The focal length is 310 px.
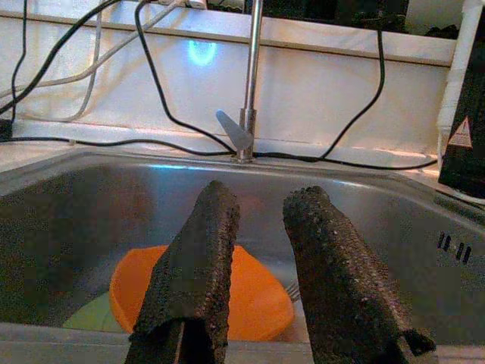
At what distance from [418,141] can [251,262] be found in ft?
1.339

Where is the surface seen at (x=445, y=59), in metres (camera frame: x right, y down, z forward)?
(0.348, -0.204, 0.518)

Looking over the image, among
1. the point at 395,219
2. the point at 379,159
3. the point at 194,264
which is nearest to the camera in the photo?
the point at 194,264

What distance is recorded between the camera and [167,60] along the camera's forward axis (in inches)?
19.92

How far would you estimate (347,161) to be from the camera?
55.7 cm

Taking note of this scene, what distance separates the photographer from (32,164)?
0.370 m

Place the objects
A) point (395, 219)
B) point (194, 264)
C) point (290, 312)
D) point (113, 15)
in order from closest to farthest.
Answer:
point (194, 264) < point (290, 312) < point (395, 219) < point (113, 15)

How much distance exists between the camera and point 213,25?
485 mm

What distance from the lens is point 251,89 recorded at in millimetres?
476

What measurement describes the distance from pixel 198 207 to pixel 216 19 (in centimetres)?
47.3

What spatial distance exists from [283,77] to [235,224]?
485 mm

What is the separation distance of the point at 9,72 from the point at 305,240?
595 mm

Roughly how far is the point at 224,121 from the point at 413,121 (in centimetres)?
35.8

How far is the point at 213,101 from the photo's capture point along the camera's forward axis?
0.527 m

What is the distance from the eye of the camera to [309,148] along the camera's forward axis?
55.3cm

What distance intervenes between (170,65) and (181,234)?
1.611 ft

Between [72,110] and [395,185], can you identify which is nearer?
[395,185]

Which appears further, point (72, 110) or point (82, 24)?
point (72, 110)

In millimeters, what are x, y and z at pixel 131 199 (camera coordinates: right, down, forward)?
(-160, 31, 437)

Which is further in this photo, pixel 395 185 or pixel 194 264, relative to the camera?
pixel 395 185

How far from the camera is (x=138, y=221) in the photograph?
0.444 metres

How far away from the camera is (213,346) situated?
58 millimetres

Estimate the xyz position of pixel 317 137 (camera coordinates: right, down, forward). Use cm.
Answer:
(13.8, -7.4, 55.6)
